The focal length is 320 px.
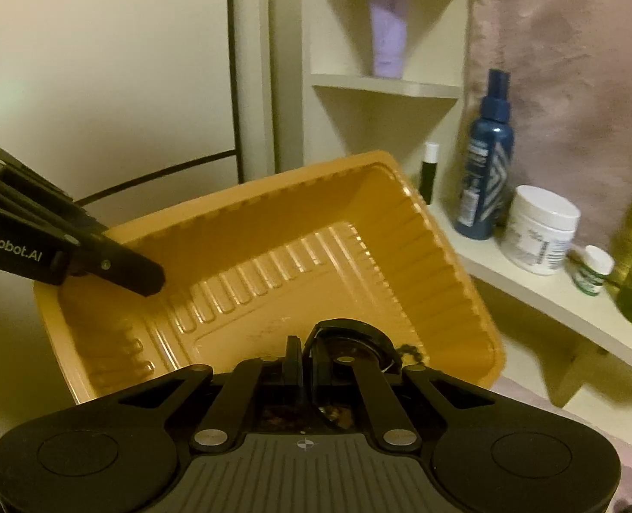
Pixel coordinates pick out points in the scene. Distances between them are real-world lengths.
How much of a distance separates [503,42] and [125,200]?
1.678 ft

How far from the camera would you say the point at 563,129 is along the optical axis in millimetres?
204

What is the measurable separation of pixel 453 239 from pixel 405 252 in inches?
2.01

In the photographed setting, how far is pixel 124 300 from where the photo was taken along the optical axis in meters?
0.17

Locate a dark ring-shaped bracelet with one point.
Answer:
(348, 329)

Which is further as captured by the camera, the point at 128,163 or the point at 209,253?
the point at 128,163

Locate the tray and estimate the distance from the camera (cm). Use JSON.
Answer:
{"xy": [305, 250], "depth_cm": 25.9}

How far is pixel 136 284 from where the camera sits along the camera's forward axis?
0.15 m

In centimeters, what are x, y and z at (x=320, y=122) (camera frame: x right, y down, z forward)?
(0.6, -14.5, 32.8)

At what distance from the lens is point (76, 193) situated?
0.36 metres

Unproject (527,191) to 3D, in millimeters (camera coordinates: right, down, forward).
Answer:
(182, -57, 231)

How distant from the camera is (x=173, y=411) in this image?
0.197ft

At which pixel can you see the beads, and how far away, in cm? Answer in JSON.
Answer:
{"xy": [411, 350], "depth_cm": 26.9}

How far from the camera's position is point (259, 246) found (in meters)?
0.23

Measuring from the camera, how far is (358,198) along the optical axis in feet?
0.89

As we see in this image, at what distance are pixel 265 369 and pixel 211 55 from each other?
1.585 ft

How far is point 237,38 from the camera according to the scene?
0.41m

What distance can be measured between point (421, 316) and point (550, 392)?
0.16m

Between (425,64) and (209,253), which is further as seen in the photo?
(425,64)

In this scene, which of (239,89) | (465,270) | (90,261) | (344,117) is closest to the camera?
(90,261)
